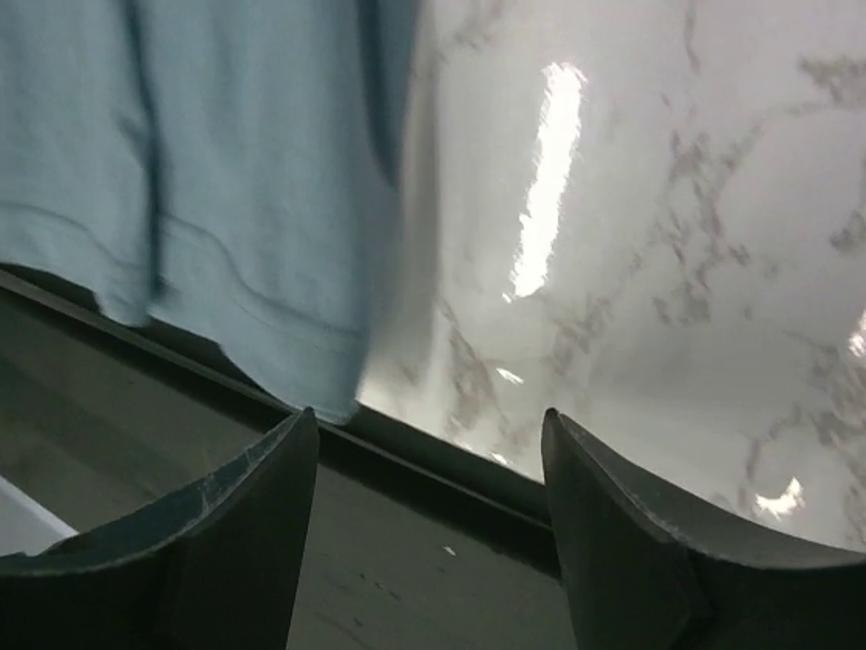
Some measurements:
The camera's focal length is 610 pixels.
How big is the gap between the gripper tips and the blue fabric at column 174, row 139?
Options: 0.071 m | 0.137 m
0.137 m

